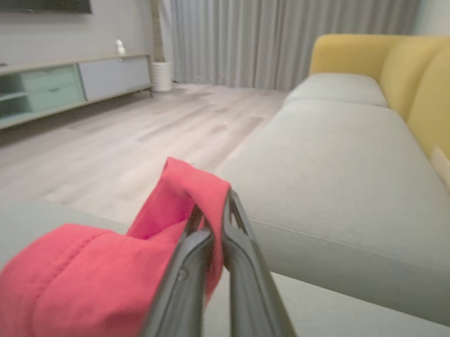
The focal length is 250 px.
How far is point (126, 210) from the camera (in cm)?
109.0
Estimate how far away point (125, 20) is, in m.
2.829
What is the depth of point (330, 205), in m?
0.510
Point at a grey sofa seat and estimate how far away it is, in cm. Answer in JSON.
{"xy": [344, 87], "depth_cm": 163.4}
